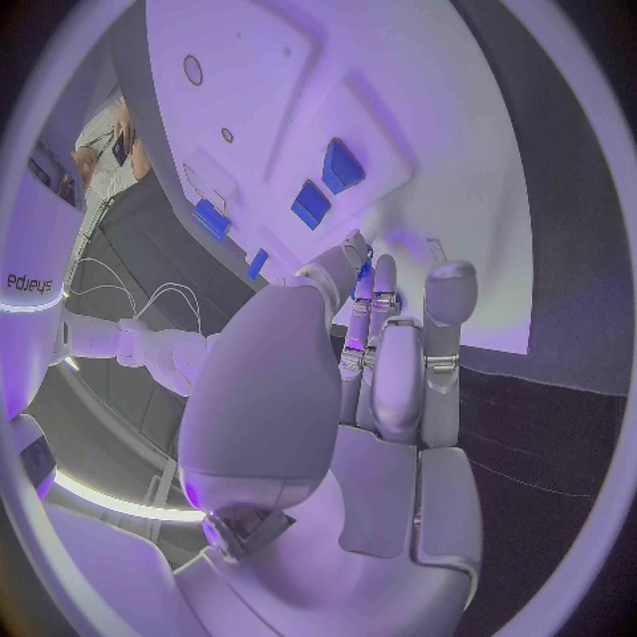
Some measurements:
### Compare the depth of the surface at (183, 263) and the surface at (303, 226). Which is farther?
the surface at (183, 263)

### The surface at (211, 307) is it farther from camera than the surface at (369, 195)?
yes

### Estimate how far from the lens the surface at (166, 242) is.
105.4 cm

### How far would I have to move to get from the surface at (467, 189) to the surface at (369, 195) in a straight line?
5.4 cm

### Compute the norm of the vector from the surface at (183, 263) to the surface at (303, 226).
147.4 cm

### please estimate depth for the surface at (377, 175)
8.2 cm

### How far is the surface at (467, 189) from where the picture was taken?
6.2 cm

